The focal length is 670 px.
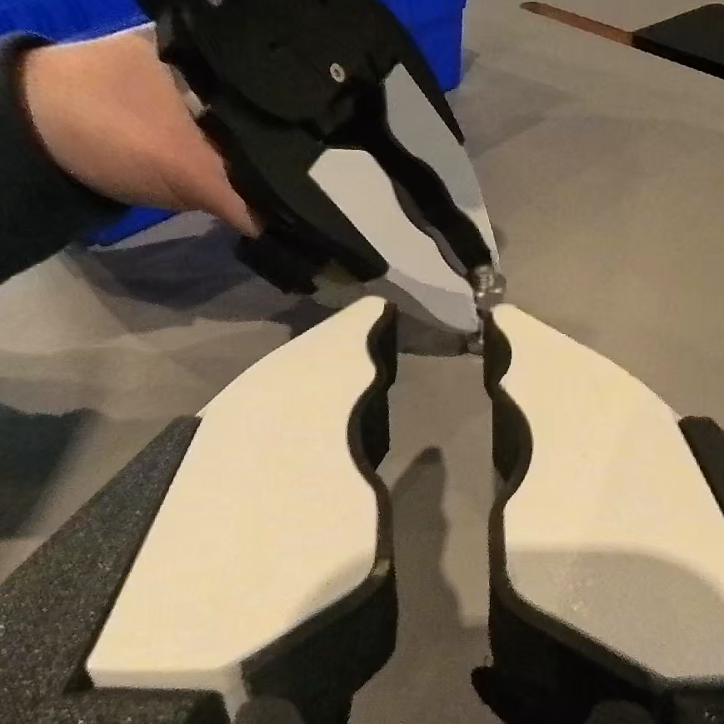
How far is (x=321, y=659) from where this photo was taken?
0.223ft

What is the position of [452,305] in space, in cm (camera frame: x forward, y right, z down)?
(24.3, 3.6, -2.1)

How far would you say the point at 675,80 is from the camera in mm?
426

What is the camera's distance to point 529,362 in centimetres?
10.3

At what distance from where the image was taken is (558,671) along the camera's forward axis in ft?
0.220

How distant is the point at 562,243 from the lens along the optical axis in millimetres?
318

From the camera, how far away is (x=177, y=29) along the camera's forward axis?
0.186m

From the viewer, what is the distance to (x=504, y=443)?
0.338ft

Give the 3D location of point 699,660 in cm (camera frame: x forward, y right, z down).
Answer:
(5.9, 3.2, 2.8)

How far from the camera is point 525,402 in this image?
0.310 feet

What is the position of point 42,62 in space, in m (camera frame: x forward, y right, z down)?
(0.226, -0.097, -0.094)

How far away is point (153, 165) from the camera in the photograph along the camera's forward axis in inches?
8.89
